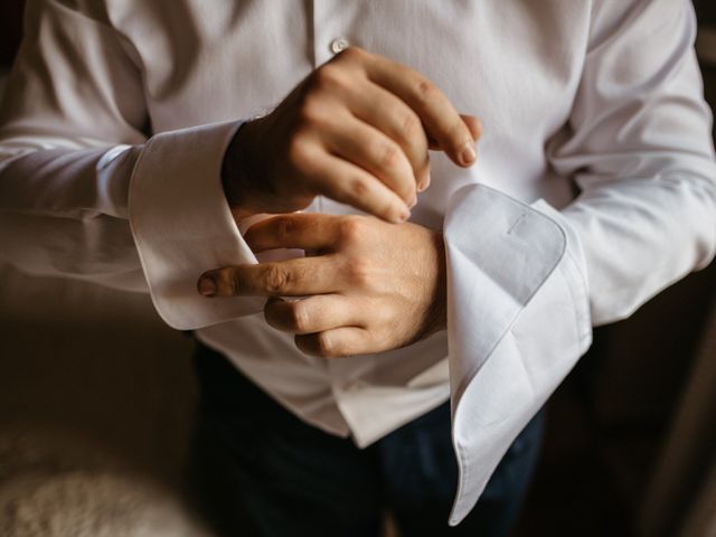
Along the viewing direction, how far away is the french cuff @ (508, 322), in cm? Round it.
It's about 66 cm away.
